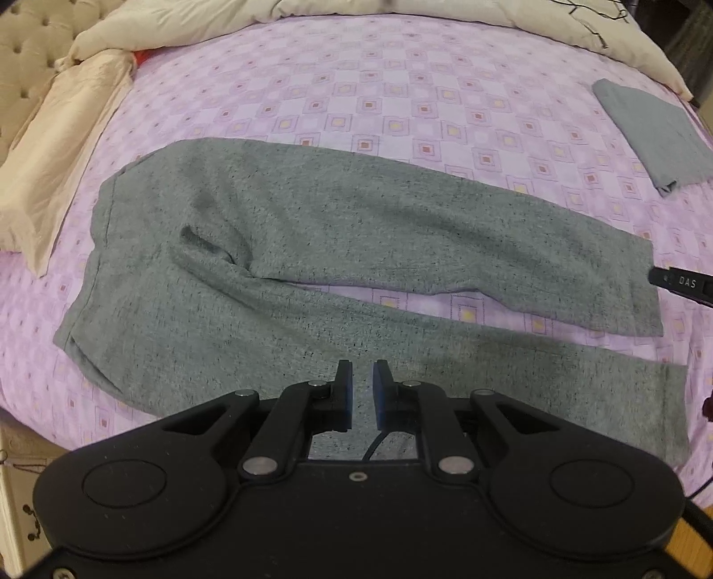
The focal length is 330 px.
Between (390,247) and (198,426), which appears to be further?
(390,247)

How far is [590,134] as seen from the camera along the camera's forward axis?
1.175ft

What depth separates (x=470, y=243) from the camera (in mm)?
319

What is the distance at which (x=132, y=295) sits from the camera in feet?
1.08

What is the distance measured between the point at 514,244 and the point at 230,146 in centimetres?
36.2

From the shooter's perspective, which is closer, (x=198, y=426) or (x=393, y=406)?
(x=198, y=426)

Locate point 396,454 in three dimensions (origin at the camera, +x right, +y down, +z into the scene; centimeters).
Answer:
(2.9, 12.7, 26.7)

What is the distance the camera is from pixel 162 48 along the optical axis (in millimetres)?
574

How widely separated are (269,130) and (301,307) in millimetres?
257

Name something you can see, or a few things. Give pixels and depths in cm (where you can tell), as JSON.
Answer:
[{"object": "beige pillow", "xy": [54, 169]}, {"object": "folded grey cloth", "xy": [655, 138]}, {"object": "bed", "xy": [401, 94], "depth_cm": 39.8}, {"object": "grey pants", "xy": [312, 250], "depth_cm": 32.8}]

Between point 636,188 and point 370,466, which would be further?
point 636,188

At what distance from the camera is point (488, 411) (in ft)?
0.28

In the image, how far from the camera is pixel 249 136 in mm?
395

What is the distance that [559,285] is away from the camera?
30.1cm

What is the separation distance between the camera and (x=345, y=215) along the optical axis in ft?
1.11

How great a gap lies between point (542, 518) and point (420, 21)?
2.440 ft

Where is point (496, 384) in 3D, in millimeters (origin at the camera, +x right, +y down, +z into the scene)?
(119, 71, 278)

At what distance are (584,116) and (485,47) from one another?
0.713ft
